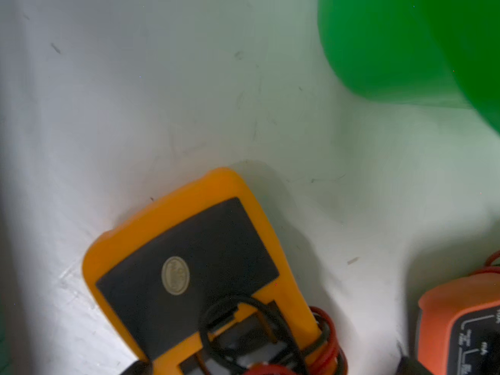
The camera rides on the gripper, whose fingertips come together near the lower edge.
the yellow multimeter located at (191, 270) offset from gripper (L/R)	0.03 m to the left.
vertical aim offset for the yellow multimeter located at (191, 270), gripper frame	0.03 m up.
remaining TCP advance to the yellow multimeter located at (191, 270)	0.01 m.
